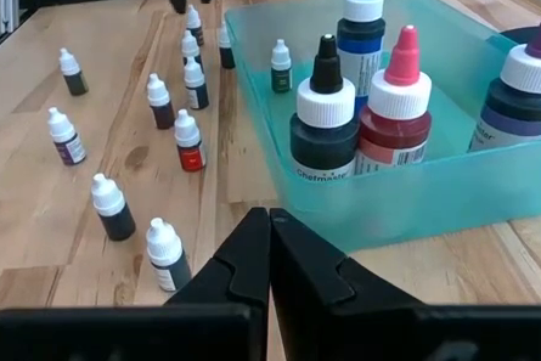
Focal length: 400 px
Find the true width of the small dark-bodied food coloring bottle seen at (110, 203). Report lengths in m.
0.017 m
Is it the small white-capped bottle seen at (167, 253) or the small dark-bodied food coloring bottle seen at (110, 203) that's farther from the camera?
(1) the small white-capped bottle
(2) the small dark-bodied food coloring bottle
2
